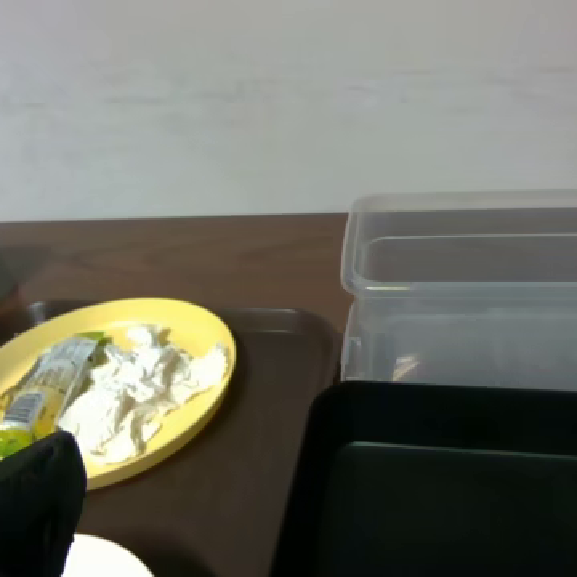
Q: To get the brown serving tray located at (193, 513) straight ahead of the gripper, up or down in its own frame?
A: down
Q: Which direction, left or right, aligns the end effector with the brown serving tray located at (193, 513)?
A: left
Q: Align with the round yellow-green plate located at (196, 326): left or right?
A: left
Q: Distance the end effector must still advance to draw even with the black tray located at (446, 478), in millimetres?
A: 147 millimetres
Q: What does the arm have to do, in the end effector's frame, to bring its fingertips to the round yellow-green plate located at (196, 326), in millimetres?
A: 104 millimetres to the left, then 123 millimetres down, then 280 millimetres forward
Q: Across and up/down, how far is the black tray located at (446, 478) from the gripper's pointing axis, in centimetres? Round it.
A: 6 centimetres to the right, then 15 centimetres down
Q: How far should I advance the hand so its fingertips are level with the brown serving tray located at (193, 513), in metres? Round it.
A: 0.13 metres
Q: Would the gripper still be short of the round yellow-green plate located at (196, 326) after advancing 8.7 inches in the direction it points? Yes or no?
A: yes
